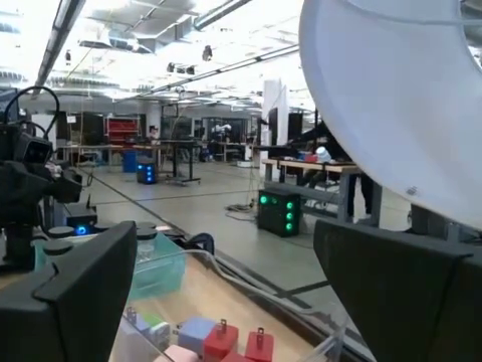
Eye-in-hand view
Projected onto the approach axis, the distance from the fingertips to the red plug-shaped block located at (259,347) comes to 16 cm.
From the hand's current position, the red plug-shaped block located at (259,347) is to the right.
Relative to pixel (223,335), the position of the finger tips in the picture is higher.
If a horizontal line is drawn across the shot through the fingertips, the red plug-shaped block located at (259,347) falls below it.
